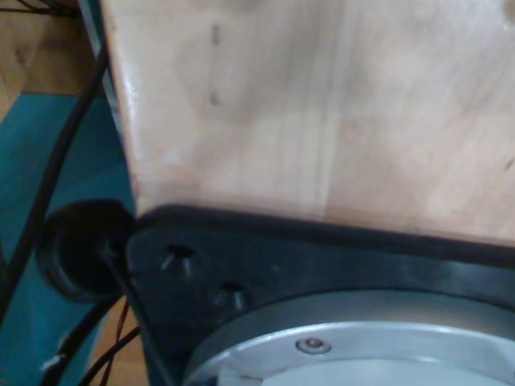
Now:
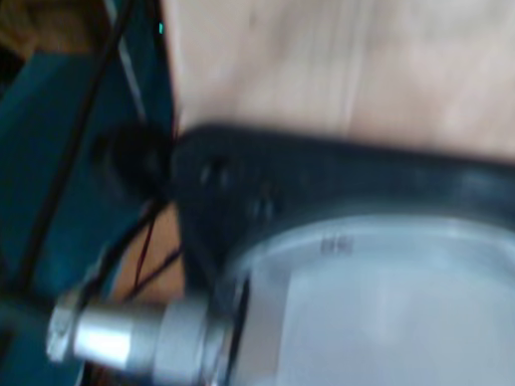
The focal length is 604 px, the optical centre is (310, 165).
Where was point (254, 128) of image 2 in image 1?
[220, 210]
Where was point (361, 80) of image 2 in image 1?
[335, 161]
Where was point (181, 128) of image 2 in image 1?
[139, 211]
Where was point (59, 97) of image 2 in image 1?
[44, 139]
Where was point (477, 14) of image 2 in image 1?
[462, 93]
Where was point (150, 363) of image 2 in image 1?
out of view
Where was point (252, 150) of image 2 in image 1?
[218, 235]
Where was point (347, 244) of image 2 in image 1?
[326, 334]
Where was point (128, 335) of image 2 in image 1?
out of view
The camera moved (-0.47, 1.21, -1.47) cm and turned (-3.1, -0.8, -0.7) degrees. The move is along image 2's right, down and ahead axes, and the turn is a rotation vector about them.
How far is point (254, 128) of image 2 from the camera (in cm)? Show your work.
In image 1: (220, 210)
Lens distortion: small
Corrected for the turn = (220, 210) rotated by (3.1, 0.8, 0.7) degrees = (228, 176)
Parallax in y = 176 - 128 = 48 px
Pixels from centre = 176 - 165 = 11 px
Depth = (focal length * move down - pixels from centre * move ahead) / parallax = (604 * 1.21 - 11 * (-1.47)) / 48 = (730.84 - (-16.17)) / 48 = 747.01 / 48 = 15.6 cm
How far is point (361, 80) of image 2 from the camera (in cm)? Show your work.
In image 1: (335, 161)
Lens distortion: small
Corrected for the turn = (335, 161) rotated by (3.1, 0.8, 0.7) degrees = (344, 129)
Parallax in y = 129 - 80 = 49 px
Pixels from centre = 129 - 165 = -36 px
Depth = (focal length * move down - pixels from centre * move ahead) / parallax = (604 * 1.21 - (-36) * (-1.47)) / 49 = (730.84 - 52.92) / 49 = 677.92 / 49 = 13.8 cm
